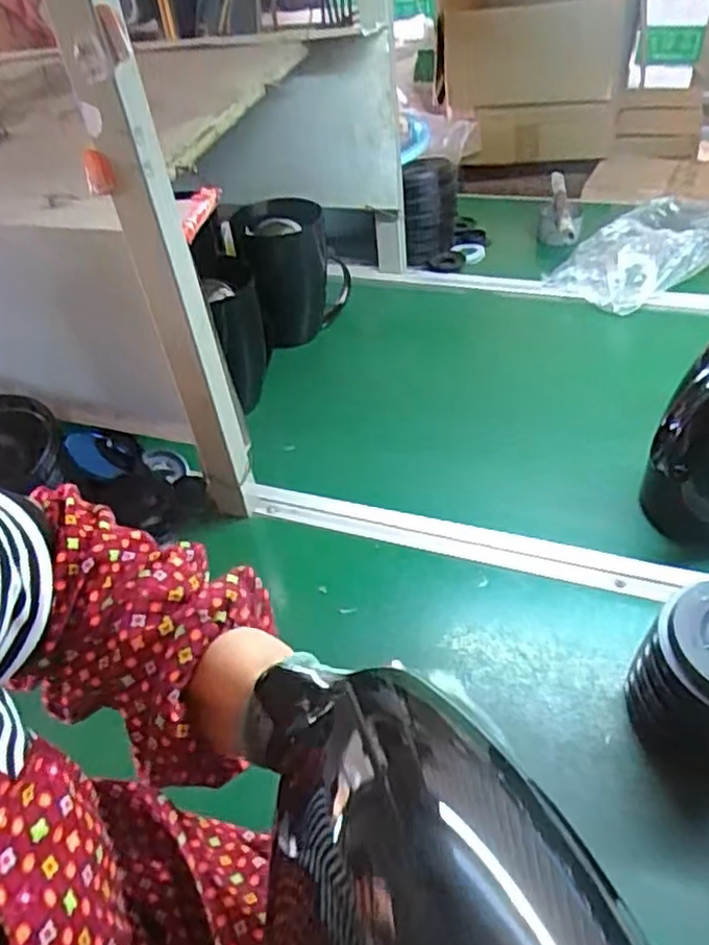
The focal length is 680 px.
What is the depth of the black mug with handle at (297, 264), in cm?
101.1
